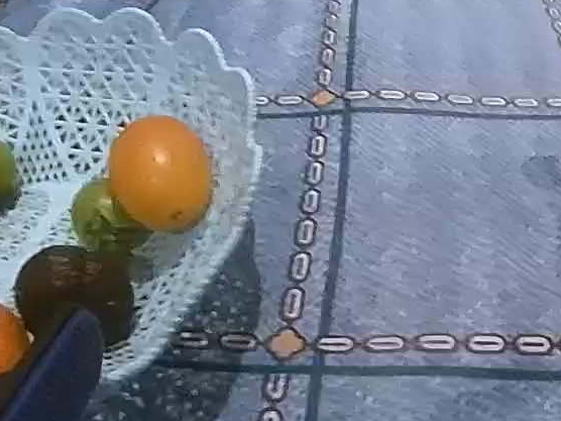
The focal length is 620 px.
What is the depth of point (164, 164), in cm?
19.8
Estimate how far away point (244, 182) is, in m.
0.179
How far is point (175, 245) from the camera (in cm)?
20.7
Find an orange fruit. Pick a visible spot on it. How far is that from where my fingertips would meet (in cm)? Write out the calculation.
Where the fingertips would meet: pixel (338, 301), depth ≈ 13.1 cm
Orange fruit: pixel (156, 158), depth ≈ 19.8 cm
Forward = object depth - fingertip depth = 19.8 - 13.1 = 6.7 cm
Right of the fingertips ≈ -6.0 cm
Down from the fingertips ≈ -2.9 cm
Total distance = √(forward² + right² + down²) = √(6.7² + (-6.0)² + (-2.9)²) = 9.4 cm
